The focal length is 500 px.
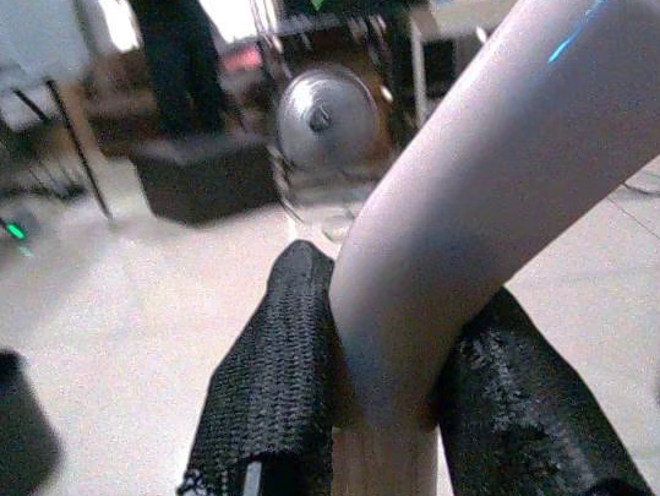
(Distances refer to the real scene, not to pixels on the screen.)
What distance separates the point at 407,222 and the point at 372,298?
0.039 feet

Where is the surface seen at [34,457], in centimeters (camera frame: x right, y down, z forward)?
(-55.4, 39.3, 94.5)

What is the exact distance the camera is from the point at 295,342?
0.067 meters

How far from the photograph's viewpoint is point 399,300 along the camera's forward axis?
68 mm

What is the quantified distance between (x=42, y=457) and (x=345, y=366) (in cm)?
111.0

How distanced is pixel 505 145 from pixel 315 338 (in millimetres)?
35

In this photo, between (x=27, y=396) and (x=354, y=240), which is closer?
(x=354, y=240)

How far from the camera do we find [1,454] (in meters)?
0.892

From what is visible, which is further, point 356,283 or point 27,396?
point 27,396

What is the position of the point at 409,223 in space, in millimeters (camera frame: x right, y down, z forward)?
(10, -3, 66)

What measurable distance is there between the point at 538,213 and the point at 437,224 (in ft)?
0.042

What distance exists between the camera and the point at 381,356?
0.234 ft

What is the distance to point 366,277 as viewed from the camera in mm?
70

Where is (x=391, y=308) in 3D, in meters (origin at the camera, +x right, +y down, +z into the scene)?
(0.008, 0.008, 0.068)

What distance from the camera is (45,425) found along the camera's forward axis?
3.242 ft

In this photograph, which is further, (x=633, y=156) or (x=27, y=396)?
(x=27, y=396)

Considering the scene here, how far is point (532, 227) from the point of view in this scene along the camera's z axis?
0.211 feet

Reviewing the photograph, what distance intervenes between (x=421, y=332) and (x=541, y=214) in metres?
0.022

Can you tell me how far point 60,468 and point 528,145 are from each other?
46.76 inches

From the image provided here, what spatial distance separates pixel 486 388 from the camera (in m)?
0.061

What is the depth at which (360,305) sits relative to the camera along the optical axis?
0.071 m
